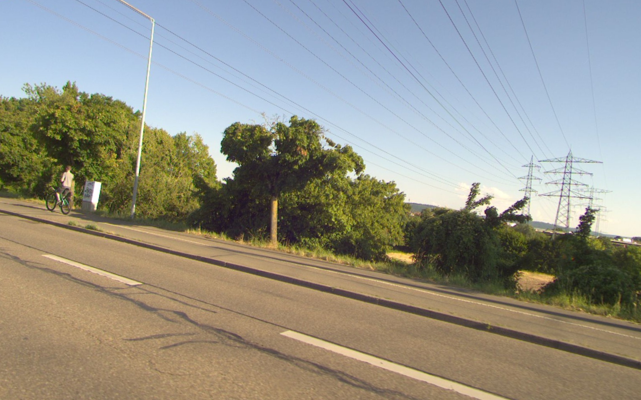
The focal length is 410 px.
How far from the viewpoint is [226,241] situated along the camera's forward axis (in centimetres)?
1422

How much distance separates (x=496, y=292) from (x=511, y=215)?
4648 mm

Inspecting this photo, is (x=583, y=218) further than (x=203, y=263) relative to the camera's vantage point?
Yes

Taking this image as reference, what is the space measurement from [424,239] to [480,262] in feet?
6.50

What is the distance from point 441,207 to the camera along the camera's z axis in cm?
1523

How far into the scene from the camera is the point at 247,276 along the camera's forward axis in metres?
9.15

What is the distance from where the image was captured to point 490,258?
13.5 metres

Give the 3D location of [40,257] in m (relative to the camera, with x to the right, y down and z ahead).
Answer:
(-5.50, 1.09, 7.98)

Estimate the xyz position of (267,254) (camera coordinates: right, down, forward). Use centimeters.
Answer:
(-157, 156, 1216)

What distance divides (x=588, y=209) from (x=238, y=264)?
11.0m

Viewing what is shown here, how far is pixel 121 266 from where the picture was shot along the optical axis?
325 inches

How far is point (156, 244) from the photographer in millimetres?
11613

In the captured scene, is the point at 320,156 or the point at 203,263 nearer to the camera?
the point at 203,263

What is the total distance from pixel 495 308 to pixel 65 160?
21157 mm

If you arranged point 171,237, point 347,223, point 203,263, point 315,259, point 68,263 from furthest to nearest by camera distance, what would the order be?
point 347,223
point 171,237
point 315,259
point 203,263
point 68,263

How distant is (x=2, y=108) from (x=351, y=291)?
62.4 m

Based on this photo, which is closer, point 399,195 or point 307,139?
point 307,139

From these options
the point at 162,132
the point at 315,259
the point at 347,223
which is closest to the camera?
the point at 315,259

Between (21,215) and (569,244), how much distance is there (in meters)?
19.3

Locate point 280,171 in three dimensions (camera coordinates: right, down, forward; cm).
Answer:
(-135, -90, 1381)

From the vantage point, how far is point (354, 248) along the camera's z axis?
16.3m

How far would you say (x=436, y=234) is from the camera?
1394cm

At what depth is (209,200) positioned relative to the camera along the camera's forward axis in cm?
1729
